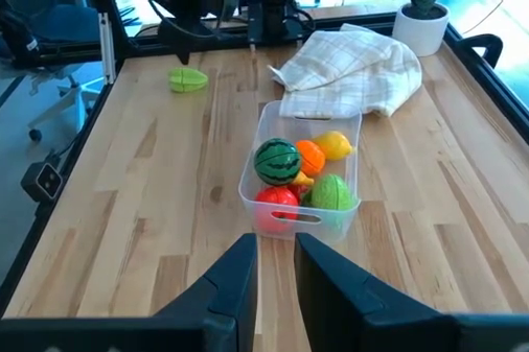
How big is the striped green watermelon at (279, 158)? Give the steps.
Actual size ≈ 5.6 cm
Opposite edges: (261, 178), (293, 145)
Size in pixels = √((293 − 261)² + (178 − 145)²) = 46 px
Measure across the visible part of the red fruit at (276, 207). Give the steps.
Actual size ≈ 5.6 cm
Opposite edges: (276, 187), (276, 232)
Size in pixels = 232 − 187 = 45 px
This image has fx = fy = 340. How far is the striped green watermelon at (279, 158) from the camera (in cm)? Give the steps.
Depth = focal length × actual size ÷ size in pixels = 340 × 5.6 ÷ 46 = 41.4 cm
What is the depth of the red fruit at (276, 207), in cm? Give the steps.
Depth = focal length × actual size ÷ size in pixels = 340 × 5.6 ÷ 45 = 42.3 cm
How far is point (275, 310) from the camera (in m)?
0.38
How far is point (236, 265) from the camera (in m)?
0.08
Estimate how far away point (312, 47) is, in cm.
65.9
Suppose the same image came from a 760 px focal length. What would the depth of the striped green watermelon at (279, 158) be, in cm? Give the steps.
Depth = focal length × actual size ÷ size in pixels = 760 × 5.6 ÷ 46 = 92.5 cm
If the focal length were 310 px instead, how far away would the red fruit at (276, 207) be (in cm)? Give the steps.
Depth = focal length × actual size ÷ size in pixels = 310 × 5.6 ÷ 45 = 38.6 cm
